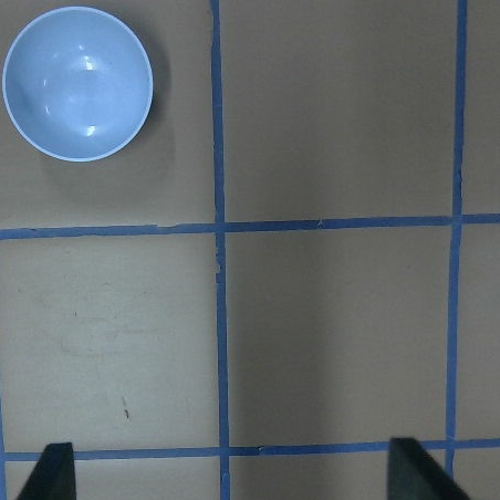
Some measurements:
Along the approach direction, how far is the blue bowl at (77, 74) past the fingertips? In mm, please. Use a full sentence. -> The fingertips would come level with the blue bowl at (77, 74) after a forward move of 366 mm.
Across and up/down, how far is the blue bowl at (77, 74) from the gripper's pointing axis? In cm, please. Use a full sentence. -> The sideways and vertical offset from the gripper's axis to the blue bowl at (77, 74) is 12.3 cm to the left and 20.6 cm up.
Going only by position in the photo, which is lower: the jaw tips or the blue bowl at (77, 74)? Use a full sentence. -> The jaw tips are lower in the photo.
